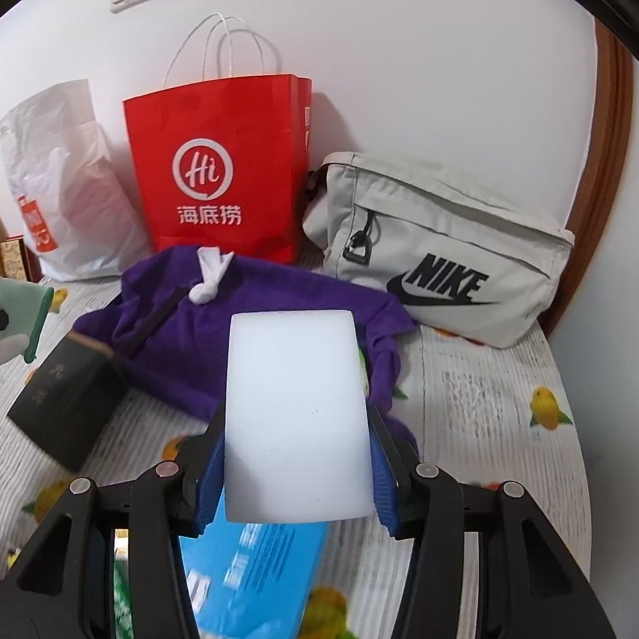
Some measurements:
> Compute the depth of the blue tissue pack near (248, 573) in camera coordinates.
A) 5.2 in
B) 8.6 in
A
> Which of these two is further from the camera: the Nike bag near (475, 265), the white foam block near (297, 440)?
A) the white foam block
B) the Nike bag
B
> What's the white foam block near (297, 440)'s width?
A) 0.6 in
B) 3.6 in
C) 1.1 in
D) 2.0 in
D
> camera to the purple cloth near (180, 364) distance pls
A) 22.9 in
B) 12.0 in
C) 43.7 in
B
